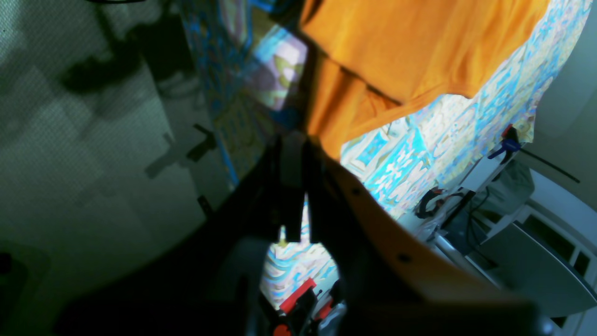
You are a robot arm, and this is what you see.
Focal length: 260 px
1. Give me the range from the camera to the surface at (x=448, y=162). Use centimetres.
About 45.8 centimetres.
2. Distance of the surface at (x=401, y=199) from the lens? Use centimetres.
About 40.5 centimetres.
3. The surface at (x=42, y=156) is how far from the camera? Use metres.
About 0.737 metres.
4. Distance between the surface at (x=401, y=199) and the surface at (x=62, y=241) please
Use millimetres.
About 1177 millimetres.
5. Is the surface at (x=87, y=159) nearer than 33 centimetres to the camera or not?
Nope.
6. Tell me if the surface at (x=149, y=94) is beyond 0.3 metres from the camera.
Yep.
